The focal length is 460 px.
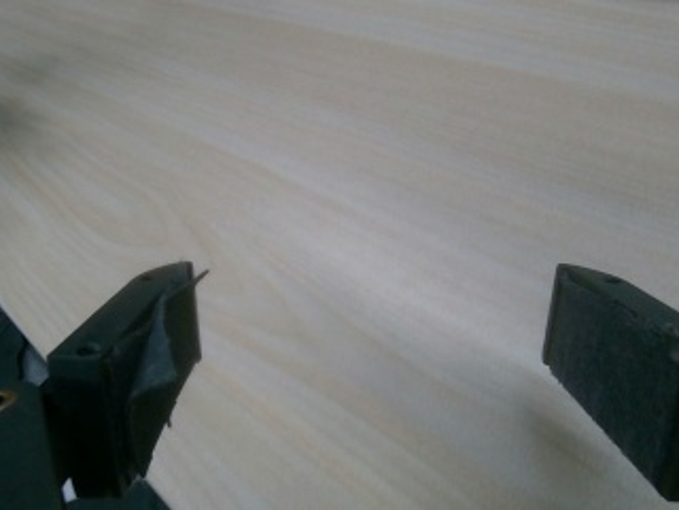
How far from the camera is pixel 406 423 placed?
13.1 cm

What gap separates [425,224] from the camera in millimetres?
159

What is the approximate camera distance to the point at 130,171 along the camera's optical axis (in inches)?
8.62

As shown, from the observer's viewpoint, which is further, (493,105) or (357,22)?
(357,22)

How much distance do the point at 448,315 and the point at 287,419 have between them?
0.059 m

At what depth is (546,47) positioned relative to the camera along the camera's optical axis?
182 mm

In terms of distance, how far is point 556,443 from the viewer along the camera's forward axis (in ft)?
0.388

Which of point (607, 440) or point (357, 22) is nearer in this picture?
point (607, 440)

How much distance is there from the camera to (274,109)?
0.692ft

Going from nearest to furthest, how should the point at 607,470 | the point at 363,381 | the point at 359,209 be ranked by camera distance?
the point at 607,470
the point at 363,381
the point at 359,209

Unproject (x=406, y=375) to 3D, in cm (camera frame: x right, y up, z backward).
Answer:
(2.0, -3.6, -13.7)

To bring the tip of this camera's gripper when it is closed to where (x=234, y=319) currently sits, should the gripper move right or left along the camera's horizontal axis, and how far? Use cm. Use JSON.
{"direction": "left", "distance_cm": 4.3}

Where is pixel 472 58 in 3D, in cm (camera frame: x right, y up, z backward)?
(5.5, 8.1, -19.1)

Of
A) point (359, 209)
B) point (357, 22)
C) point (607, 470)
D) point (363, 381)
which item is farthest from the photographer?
point (357, 22)

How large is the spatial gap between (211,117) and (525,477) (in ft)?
0.636

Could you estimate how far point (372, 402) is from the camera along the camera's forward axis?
136mm

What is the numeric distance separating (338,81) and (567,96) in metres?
0.094

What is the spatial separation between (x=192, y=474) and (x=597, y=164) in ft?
0.533

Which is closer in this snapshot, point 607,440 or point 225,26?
point 607,440

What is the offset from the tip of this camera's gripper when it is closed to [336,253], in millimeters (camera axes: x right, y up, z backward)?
(-7, 7, -52)

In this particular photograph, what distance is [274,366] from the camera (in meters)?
0.151

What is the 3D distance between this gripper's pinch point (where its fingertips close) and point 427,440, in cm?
5.0

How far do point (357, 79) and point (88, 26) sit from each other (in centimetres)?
21.9

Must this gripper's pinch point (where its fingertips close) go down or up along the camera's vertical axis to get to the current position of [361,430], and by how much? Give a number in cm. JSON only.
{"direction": "down", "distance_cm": 4.4}

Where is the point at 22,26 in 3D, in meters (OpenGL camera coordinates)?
(-0.238, 0.171, -0.338)

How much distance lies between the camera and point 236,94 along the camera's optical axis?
0.736ft
